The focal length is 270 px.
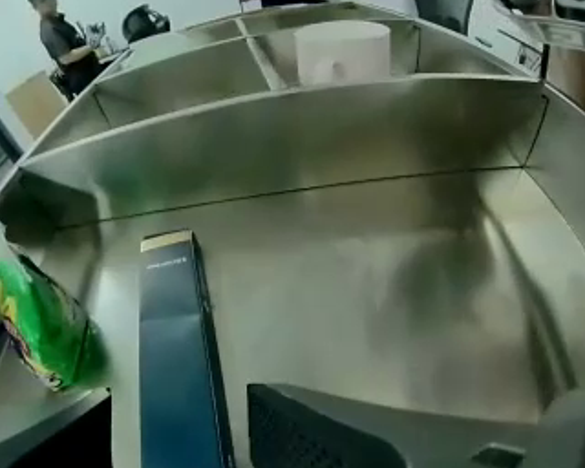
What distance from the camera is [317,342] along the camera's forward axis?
0.15 meters

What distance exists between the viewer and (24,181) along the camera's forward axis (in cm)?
17.1

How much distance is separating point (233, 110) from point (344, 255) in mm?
122

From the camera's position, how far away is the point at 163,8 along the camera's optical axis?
7.369 feet

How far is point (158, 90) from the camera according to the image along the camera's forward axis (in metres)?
0.33

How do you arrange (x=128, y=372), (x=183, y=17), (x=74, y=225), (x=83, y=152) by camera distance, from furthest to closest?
(x=183, y=17)
(x=74, y=225)
(x=83, y=152)
(x=128, y=372)

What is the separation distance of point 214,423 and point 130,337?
0.08 metres

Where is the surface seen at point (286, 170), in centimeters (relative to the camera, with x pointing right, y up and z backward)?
(-0.4, 5.0, -22.2)

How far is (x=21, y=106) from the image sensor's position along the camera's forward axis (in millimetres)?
1904

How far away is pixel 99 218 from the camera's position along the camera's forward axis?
0.22m

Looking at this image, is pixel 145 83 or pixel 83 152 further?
pixel 145 83

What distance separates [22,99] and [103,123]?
3245 millimetres

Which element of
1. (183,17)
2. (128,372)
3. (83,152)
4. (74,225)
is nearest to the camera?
(128,372)

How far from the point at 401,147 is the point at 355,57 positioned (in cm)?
8.7

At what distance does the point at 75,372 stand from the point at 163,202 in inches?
6.08

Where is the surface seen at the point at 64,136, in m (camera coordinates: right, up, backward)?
(-0.238, 0.117, -0.226)

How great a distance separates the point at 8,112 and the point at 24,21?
1.15 meters

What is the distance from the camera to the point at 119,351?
0.437 feet

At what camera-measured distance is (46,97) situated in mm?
2002

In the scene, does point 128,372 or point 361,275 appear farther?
point 361,275

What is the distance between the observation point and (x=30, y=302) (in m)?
0.10

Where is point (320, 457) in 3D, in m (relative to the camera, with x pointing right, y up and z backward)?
(0.011, -0.053, -0.058)

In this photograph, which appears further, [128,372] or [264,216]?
[264,216]
